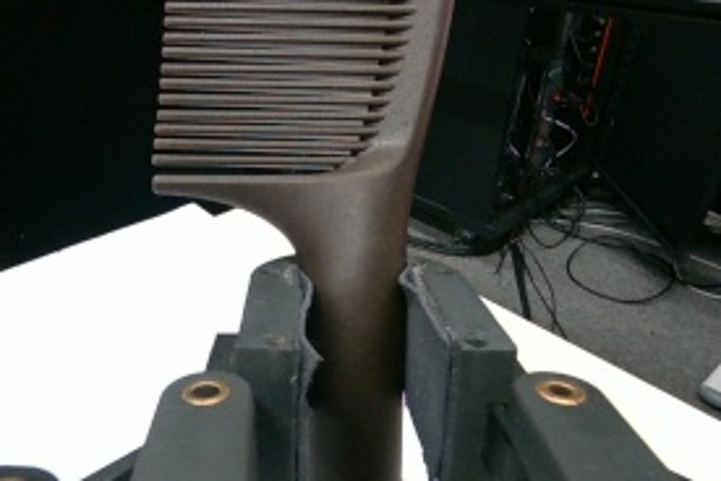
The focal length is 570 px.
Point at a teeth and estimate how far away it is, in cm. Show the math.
Position in the image: (283, 40)
Edge pixels: (164, 61), (397, 66)
Size in pixels = √((397 - 164)² + (66 - 61)²) = 233 px
Real size ≈ 4.0 cm
Depth = focal length · real size / size in pixels = 570 · 4.0 / 233 = 9.8 cm
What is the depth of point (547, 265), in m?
1.558
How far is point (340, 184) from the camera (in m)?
0.095
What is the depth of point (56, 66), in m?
0.434
